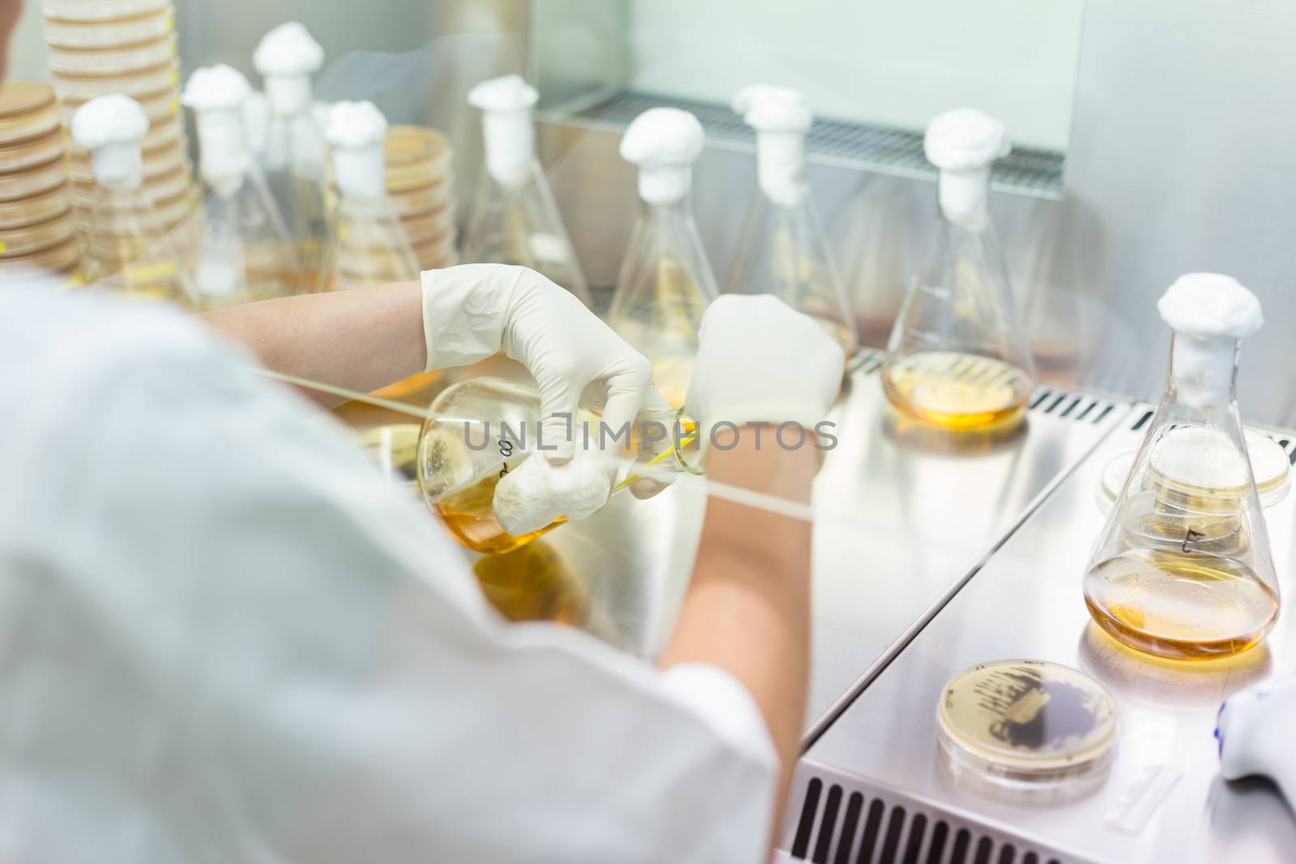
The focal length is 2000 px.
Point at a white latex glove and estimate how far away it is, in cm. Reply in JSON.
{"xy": [557, 376], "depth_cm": 104.7}
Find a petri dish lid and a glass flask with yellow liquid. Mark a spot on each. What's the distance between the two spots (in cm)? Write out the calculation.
Petri dish lid: at (1027, 725), depth ≈ 101.8 cm
Glass flask with yellow liquid: at (1191, 499), depth ≈ 111.5 cm
Gap across the image ≈ 15.7 cm
Depth gap = 111.5 − 101.8 = 9.7 cm
Distance = √(gap across the image² + depth gap²) = √(15.7² + 9.7²) = 18.5 cm
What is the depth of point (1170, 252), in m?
1.358
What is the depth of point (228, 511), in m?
0.753
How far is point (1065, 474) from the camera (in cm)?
126.4
